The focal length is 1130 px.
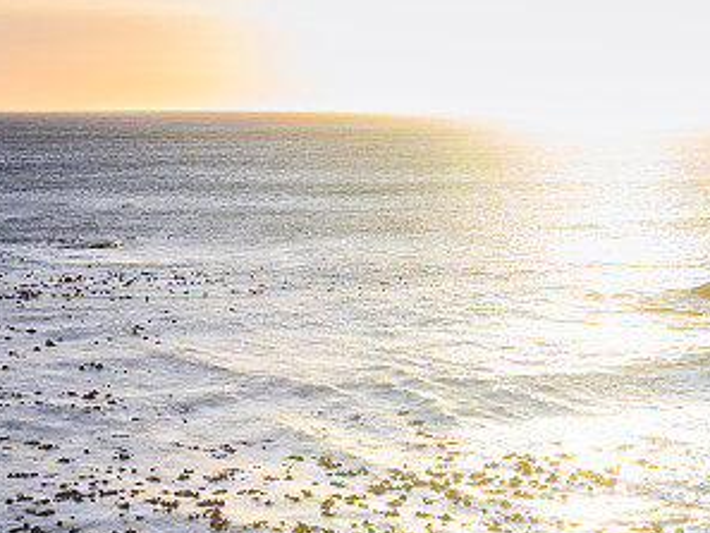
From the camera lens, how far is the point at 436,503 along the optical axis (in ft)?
76.6

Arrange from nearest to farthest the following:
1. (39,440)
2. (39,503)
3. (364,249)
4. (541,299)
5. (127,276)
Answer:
(39,503)
(39,440)
(541,299)
(127,276)
(364,249)

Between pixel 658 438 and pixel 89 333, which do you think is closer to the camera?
pixel 658 438

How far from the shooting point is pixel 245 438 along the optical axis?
94.2ft

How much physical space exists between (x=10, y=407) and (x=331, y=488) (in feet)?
38.5

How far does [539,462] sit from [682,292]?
27172 millimetres

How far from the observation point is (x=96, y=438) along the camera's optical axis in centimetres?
2887

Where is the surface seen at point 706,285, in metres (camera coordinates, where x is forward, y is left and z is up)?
(50.25, -15.78, -0.86)

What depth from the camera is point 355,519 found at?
2242 cm

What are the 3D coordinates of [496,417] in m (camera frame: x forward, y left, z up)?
(30.48, -3.85, -4.10)

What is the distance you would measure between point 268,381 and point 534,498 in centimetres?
1318

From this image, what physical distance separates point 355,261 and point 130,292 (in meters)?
16.1

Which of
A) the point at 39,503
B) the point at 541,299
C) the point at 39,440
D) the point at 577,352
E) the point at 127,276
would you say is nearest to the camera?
the point at 39,503

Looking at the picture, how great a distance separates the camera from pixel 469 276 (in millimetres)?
58612

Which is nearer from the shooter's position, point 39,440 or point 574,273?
point 39,440

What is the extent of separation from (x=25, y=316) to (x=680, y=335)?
25.9m

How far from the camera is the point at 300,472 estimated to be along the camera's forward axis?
25.8 m

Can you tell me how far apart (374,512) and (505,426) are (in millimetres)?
7630

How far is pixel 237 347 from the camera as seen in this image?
40.2 meters

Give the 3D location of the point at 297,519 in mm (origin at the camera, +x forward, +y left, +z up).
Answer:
(22541, 1152, -5105)

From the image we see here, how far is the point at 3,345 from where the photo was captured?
4073 centimetres

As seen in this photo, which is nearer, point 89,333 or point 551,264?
point 89,333

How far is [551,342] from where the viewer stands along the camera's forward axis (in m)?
40.3
